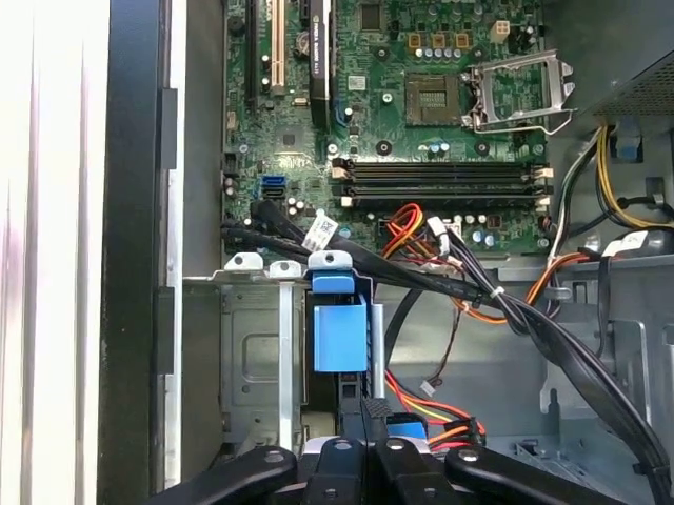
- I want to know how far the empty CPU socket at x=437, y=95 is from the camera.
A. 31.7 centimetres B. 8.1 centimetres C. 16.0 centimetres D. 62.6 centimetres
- A.
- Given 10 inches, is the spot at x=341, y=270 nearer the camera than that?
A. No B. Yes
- B.
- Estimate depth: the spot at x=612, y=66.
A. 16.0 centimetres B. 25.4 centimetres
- B.
